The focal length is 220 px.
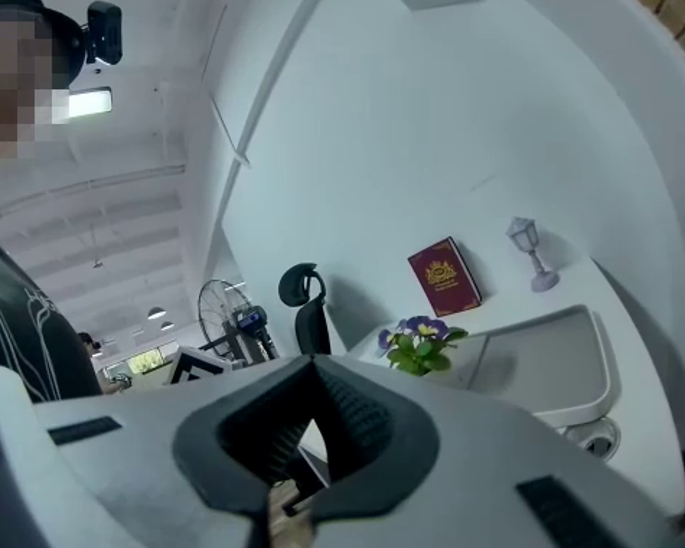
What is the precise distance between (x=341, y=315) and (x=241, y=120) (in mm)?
1329

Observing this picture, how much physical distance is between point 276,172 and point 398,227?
79.0 centimetres

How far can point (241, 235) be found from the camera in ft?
5.573

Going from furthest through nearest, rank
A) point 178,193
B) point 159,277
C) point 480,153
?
point 159,277 → point 178,193 → point 480,153

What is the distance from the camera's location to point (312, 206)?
1002 mm

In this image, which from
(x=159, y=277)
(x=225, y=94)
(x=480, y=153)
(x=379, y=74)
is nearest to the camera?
(x=480, y=153)

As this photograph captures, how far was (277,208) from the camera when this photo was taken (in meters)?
1.202

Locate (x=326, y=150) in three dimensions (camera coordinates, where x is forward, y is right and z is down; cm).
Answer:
(82.4, -6.0, -51.9)

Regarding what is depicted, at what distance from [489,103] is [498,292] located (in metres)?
0.527

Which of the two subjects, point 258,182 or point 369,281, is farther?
point 258,182

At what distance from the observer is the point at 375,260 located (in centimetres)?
86.3

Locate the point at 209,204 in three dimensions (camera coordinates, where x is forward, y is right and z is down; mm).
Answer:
(1903, -1359, -691)

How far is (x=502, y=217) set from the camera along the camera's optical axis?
519 millimetres

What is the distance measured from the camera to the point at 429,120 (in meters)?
0.538

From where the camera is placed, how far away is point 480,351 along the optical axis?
38.2cm

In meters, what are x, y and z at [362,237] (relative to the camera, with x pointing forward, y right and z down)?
(0.867, 0.083, -0.146)

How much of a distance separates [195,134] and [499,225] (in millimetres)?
2672

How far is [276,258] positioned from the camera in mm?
1406

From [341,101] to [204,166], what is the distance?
1802 mm

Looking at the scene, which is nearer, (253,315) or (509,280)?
(509,280)

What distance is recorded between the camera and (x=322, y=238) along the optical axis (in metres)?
1.030

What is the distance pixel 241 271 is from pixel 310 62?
70.45 inches

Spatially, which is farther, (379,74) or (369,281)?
(369,281)
